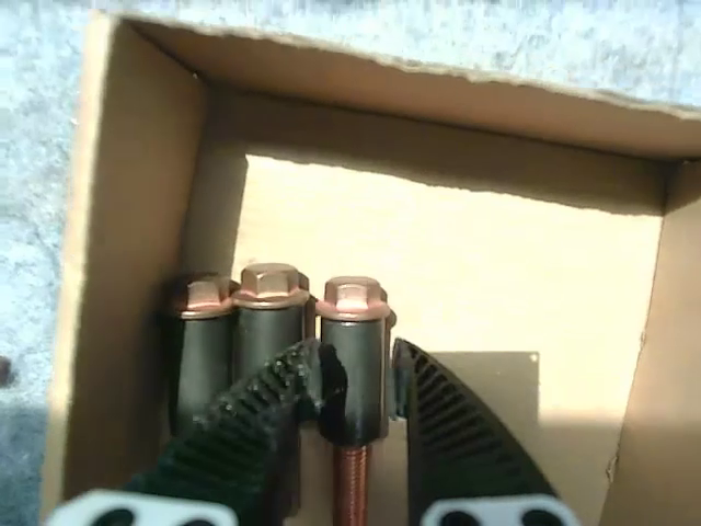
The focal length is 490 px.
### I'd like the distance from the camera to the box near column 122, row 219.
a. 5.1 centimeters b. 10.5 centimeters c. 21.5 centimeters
b

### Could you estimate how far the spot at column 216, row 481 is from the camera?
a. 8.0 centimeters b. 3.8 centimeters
a

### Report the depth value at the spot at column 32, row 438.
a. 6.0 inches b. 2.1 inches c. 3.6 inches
a

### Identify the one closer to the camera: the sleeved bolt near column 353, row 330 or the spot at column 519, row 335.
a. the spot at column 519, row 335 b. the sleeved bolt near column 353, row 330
b

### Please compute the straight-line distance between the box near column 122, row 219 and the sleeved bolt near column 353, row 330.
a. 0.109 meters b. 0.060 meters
b

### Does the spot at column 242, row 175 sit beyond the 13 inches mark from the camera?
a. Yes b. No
b

